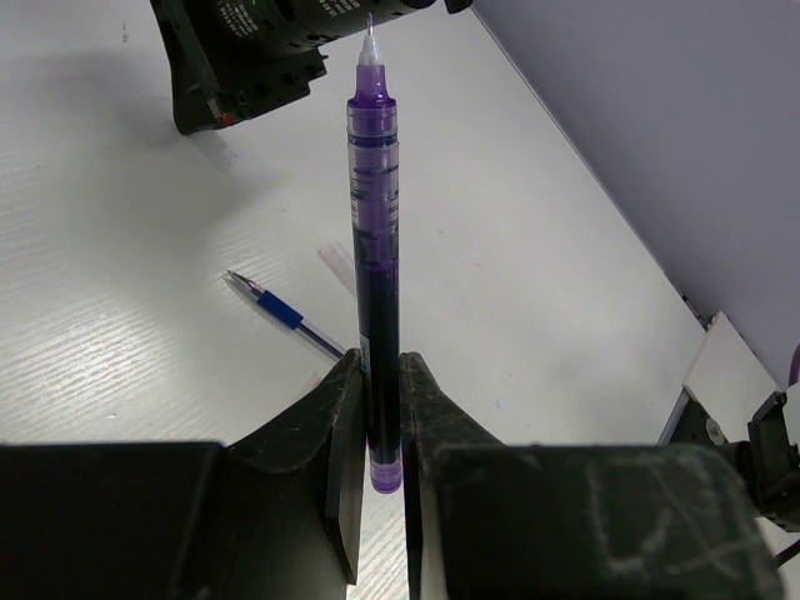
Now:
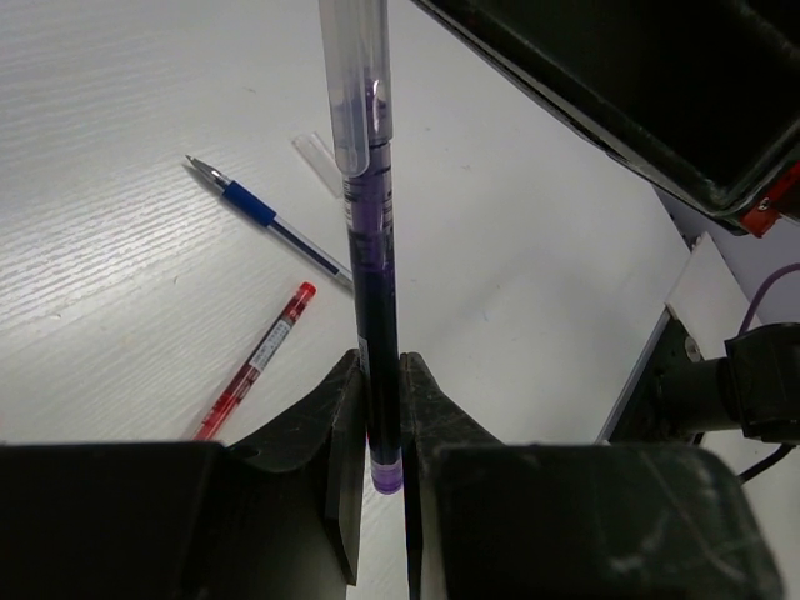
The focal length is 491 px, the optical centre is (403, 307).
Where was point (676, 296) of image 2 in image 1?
[694, 377]
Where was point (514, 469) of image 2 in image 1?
on the gripper
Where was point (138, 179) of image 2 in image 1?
[185, 292]
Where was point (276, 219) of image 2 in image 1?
[303, 322]
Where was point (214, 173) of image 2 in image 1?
[250, 283]
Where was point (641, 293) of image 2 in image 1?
[657, 375]
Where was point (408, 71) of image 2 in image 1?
[421, 182]
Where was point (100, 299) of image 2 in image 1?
[149, 399]
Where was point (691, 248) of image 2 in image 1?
[707, 328]
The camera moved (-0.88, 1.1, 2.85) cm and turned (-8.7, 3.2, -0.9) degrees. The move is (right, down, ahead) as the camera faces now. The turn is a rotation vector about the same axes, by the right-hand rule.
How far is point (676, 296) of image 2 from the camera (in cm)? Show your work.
Match in image 1: (694, 377)
Lens distortion: small
Without the rotation = (694, 377) rotated by (8.7, -3.2, 0.9) degrees = (655, 305)
Shift in x = 655 - 676 = -21 px
Pixels from centre = 655 - 403 = 252 px
Depth = (focal length * move right - pixels from centre * move ahead) / shift = (491 * (-0.88) - 252 * 2.85) / (-21) = (-432.08 - 718.2) / (-21) = -1150.28 / (-21) = 54.8 cm
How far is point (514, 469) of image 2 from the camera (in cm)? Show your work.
Match in image 1: it moves with the camera, so can't triangulate
Estimated depth ≈ 3.3 cm
